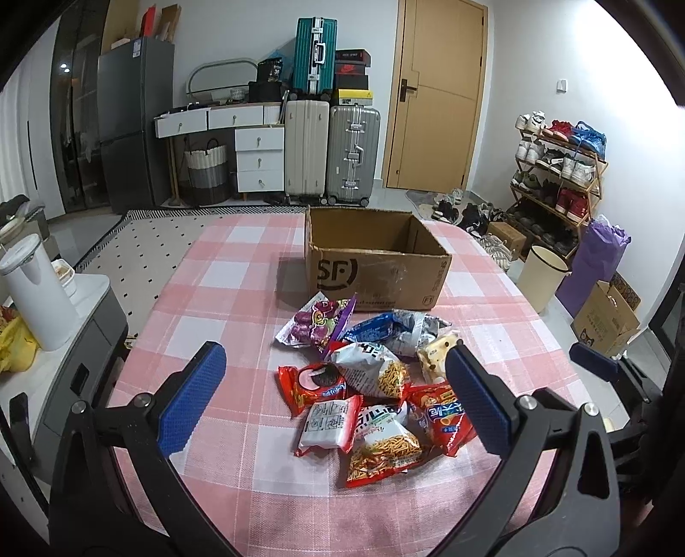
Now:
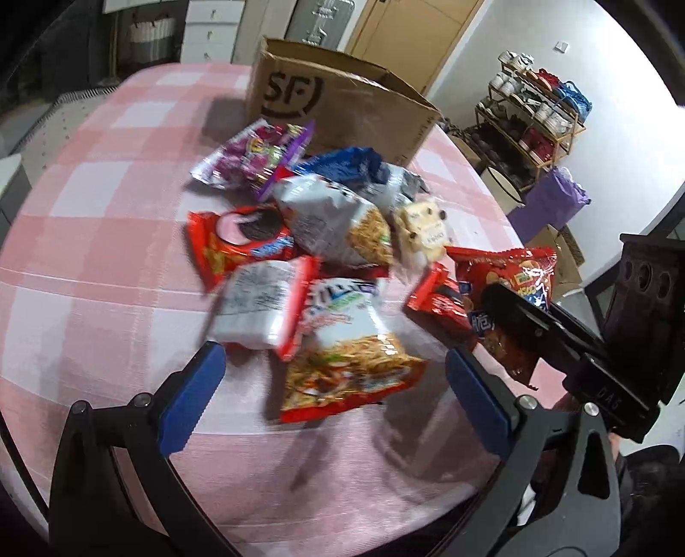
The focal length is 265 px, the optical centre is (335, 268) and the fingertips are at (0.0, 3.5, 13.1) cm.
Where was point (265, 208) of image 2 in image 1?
[327, 363]
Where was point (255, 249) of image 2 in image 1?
[324, 392]
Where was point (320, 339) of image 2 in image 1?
[366, 441]
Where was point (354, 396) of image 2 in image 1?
[389, 470]
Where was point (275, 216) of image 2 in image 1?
[334, 369]
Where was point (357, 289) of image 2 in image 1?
[387, 411]
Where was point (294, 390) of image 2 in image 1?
[354, 469]
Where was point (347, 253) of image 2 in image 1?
[377, 392]
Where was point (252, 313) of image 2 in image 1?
[325, 430]
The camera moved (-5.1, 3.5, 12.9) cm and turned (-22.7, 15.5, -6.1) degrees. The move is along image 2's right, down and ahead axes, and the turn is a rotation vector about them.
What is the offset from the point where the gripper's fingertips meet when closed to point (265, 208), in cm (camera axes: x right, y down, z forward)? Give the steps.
Same point in image 1: (327, 363)
Lens distortion: too large to triangulate
Depth ≈ 22.3 cm
Right of the camera ≈ -6.2 cm
Down from the camera ≈ -5.3 cm
From the fingertips = (right, down, depth) − fingertips = (-6.2, -5.3, 22.3) − (0.0, 3.5, 13.1) = (-6.2, -8.8, 9.2) cm
Would closing now pinch that exact spot? no
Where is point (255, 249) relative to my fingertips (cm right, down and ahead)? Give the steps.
Same point in image 1: (324, 392)
Lens distortion: too large to triangulate
Depth ≈ 19.9 cm
Right of the camera ≈ -6.2 cm
Down from the camera ≈ -1.5 cm
From the fingertips = (right, down, depth) − fingertips = (-6.2, -1.5, 19.9) − (0.0, 3.5, 13.1) = (-6.2, -5.0, 6.8) cm
Would closing now pinch that exact spot? no
